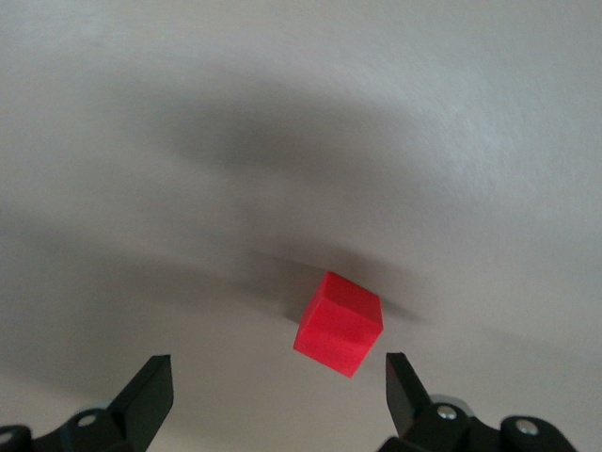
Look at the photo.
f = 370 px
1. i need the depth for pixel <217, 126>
0.196 meters from the camera.
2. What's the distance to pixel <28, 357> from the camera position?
Roughly 0.262 meters from the viewpoint.
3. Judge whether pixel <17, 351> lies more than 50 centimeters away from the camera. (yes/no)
No.
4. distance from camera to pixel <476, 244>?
Close to 0.191 meters.
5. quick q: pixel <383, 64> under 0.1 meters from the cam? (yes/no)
No.
